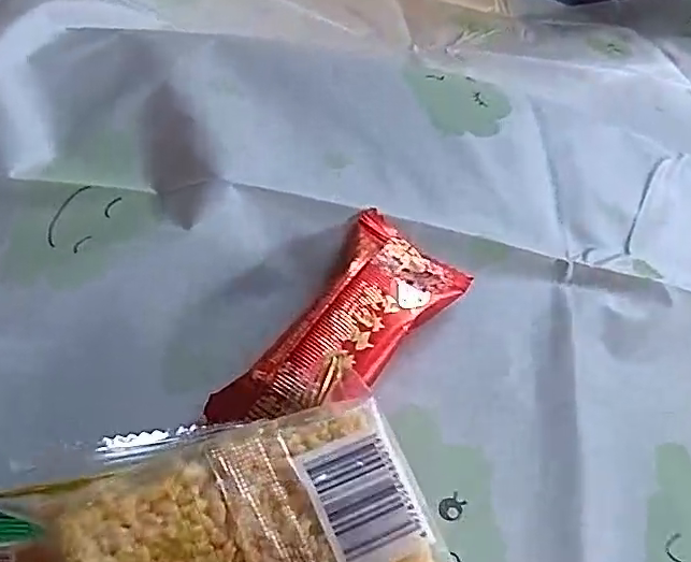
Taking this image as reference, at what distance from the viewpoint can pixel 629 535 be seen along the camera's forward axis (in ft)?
0.558

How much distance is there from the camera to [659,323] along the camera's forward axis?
211 mm

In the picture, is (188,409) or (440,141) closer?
(188,409)

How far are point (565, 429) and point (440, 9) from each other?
1.683 ft

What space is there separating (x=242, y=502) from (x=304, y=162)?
0.120 meters

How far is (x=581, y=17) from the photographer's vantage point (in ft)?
2.143

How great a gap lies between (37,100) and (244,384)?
0.129 metres

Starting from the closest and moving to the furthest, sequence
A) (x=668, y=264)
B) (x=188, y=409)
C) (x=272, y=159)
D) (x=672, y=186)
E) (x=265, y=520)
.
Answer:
(x=265, y=520)
(x=188, y=409)
(x=272, y=159)
(x=668, y=264)
(x=672, y=186)

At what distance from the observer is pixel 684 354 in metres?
0.208

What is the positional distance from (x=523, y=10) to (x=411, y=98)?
0.487m

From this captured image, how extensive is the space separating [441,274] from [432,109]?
0.262 ft

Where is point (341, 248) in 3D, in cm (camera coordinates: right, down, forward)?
(-0.1, -0.9, 19.2)

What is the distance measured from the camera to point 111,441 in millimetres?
150

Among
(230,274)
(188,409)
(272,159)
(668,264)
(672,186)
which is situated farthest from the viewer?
(672,186)

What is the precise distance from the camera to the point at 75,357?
0.531 feet

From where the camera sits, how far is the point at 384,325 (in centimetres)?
17.4

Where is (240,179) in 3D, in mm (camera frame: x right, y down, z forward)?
(-30, -31, 194)

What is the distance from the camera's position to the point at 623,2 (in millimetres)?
657

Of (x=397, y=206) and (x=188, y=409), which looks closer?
(x=188, y=409)

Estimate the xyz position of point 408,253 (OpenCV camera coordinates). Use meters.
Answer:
(0.018, -0.008, 0.192)

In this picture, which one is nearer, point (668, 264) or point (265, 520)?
point (265, 520)

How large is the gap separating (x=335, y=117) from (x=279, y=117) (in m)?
0.020

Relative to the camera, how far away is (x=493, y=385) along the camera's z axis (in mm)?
185
